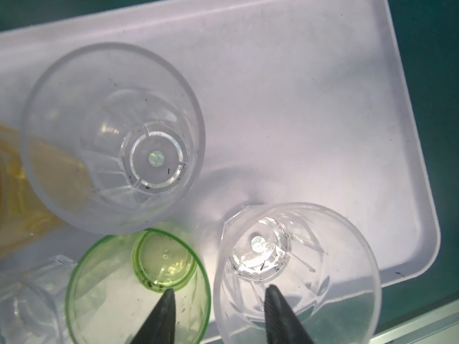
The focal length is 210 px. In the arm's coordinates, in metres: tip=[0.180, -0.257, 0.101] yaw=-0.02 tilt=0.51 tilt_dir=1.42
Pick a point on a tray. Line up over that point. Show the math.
Tray: at (284, 52)
Spot straight below the gripper: (210, 243)
Gap right in the picture ≈ 0.069 m
Gap up in the picture ≈ 0.160 m
Picture right, in the arm's axes = (cos(yaw), sin(yaw)) = (cos(-0.02), sin(-0.02)) = (1.000, -0.020)
Picture up, in the arm's axes = (-sin(yaw), cos(yaw)) = (0.020, 1.000)
Move = gap right × picture right + gap up × picture up = 0.069 × (1.000, -0.020) + 0.160 × (0.020, 1.000) = (0.072, 0.159) m
Target = tip + move = (0.180, -0.257) + (0.072, 0.159) = (0.252, -0.098) m
Length of the move = √(0.072² + 0.159²) = 0.175 m
Lined up before the move (within 0.02 m)? 0.175 ≥ 0.02, so no
